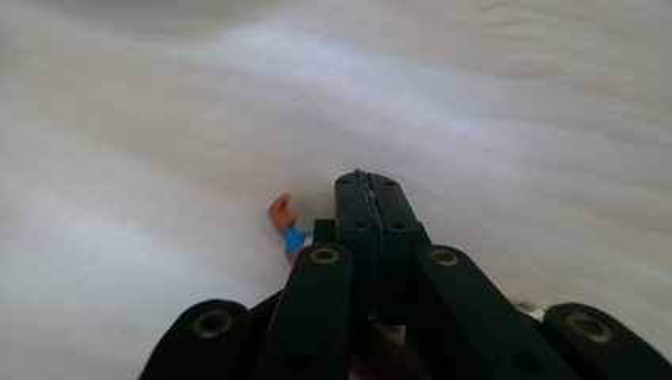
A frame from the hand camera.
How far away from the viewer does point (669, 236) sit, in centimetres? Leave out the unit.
12.6

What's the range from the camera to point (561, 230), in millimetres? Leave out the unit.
122

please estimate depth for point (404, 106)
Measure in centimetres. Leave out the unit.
12.0

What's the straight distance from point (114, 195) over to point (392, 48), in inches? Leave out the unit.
4.1

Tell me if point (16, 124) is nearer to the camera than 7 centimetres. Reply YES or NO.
NO.

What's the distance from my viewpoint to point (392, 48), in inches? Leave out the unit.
4.8

